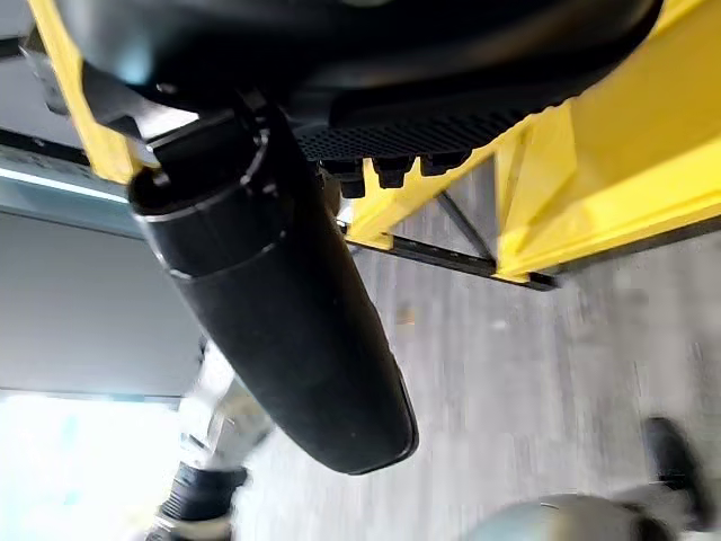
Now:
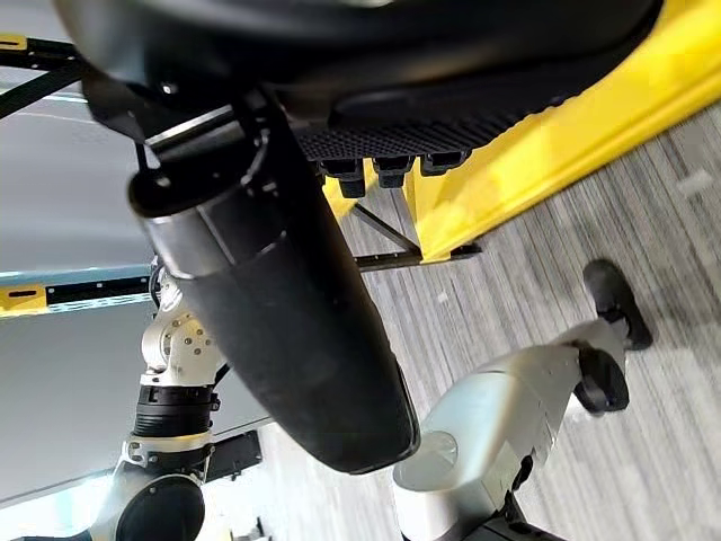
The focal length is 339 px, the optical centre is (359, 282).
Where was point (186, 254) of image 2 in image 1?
on the gripper
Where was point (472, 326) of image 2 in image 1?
[526, 360]
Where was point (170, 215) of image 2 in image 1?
on the gripper
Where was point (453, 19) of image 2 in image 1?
on the gripper
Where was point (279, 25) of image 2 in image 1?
on the gripper
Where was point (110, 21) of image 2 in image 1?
on the gripper
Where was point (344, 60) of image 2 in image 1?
on the gripper
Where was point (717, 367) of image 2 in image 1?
out of view
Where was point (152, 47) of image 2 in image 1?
on the gripper
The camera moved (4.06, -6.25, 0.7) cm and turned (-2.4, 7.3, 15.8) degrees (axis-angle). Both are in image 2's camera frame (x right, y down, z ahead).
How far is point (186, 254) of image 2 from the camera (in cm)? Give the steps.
Match in image 1: it moves with the camera, so can't triangulate
Depth by eye ≈ 5.3 cm
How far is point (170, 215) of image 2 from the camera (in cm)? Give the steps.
Match in image 1: it moves with the camera, so can't triangulate
Depth by eye ≈ 4.9 cm
